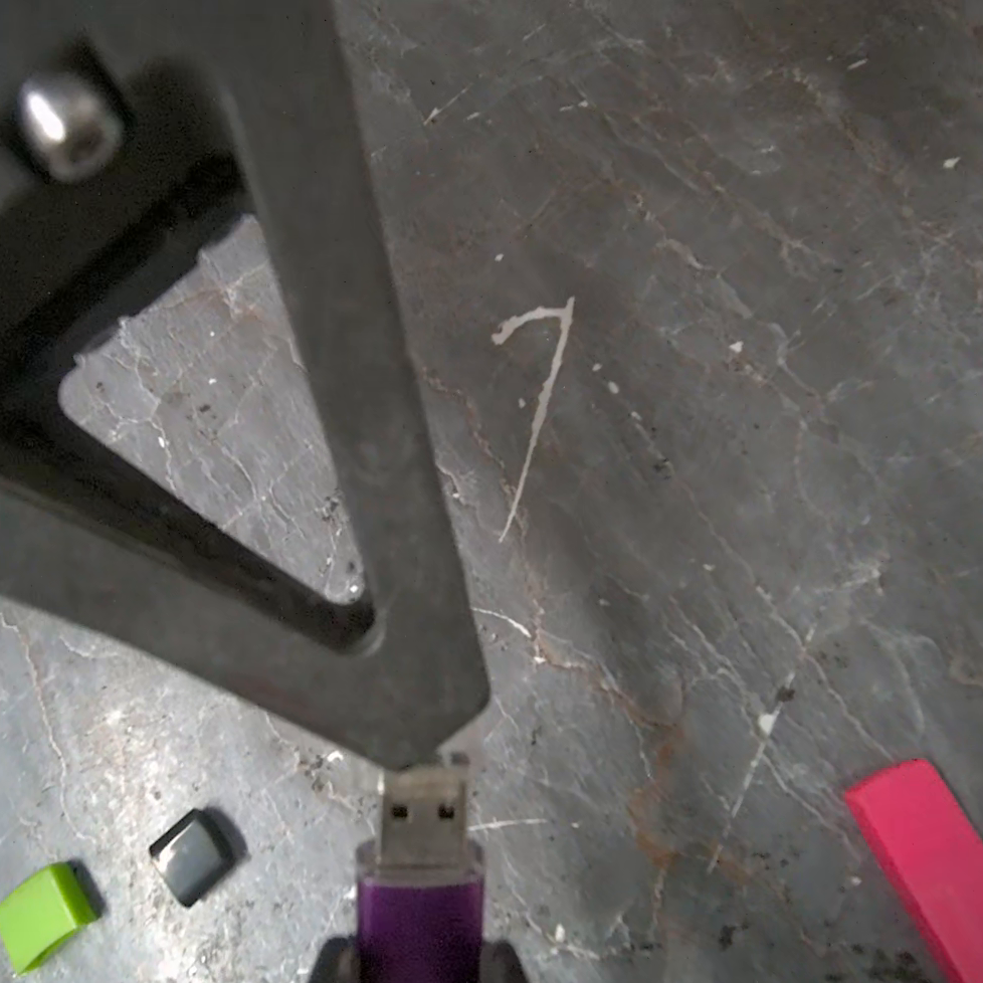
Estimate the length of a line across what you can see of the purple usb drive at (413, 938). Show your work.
Real span ≈ 1.6 cm
Edges: (358, 938), (480, 938)
Span in pixels = 480 - 358 = 122 px
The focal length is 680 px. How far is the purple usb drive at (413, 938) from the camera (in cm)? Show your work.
Depth = focal length × real span / span in pixels = 680 × 1.6 / 122 = 8.9 cm
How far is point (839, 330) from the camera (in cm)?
18.2
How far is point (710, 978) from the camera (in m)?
0.15
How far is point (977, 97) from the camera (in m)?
0.19
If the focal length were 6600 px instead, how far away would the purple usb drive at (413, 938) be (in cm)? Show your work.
Depth = focal length × real span / span in pixels = 6600 × 1.6 / 122 = 86.6 cm
